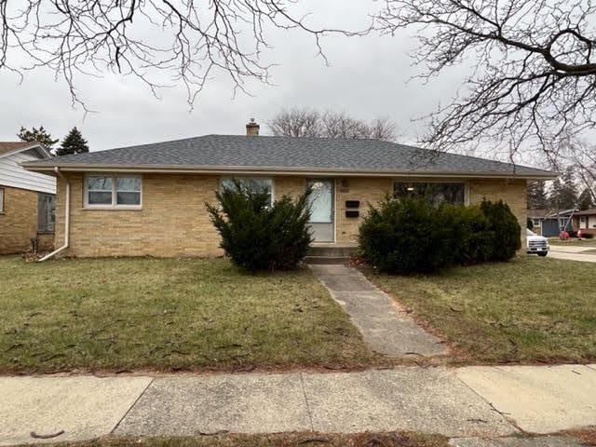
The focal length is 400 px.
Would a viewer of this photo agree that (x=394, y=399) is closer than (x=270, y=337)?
Yes

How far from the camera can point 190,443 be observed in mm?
2541

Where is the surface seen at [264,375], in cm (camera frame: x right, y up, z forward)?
(-31, -138, 364)

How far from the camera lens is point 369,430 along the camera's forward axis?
273 centimetres

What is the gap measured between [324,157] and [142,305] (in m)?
8.77

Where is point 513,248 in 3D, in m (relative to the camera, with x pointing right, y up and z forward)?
(5.98, -0.68, 11.15)

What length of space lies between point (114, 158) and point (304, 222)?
6.54 meters

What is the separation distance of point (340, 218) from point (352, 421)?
32.2 ft

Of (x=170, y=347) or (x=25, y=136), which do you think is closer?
(x=170, y=347)

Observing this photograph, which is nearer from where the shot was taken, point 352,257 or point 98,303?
point 98,303

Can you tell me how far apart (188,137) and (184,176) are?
4.14m

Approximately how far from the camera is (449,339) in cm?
471

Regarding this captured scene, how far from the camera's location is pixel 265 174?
12070mm

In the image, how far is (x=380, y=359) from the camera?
408 cm

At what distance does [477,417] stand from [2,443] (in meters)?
3.20

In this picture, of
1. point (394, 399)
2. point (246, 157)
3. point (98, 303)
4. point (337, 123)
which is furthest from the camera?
point (337, 123)

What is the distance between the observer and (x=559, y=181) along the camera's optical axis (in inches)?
1704

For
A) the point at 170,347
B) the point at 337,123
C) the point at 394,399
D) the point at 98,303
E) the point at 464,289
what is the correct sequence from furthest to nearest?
the point at 337,123 > the point at 464,289 > the point at 98,303 > the point at 170,347 > the point at 394,399

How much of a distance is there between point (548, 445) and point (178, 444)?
2.36 metres

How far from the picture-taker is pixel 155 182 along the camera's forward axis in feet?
39.1

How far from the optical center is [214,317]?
211 inches

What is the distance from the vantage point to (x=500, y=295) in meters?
7.05

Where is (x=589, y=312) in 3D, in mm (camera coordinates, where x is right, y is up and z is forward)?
(4257, -1301, 5875)
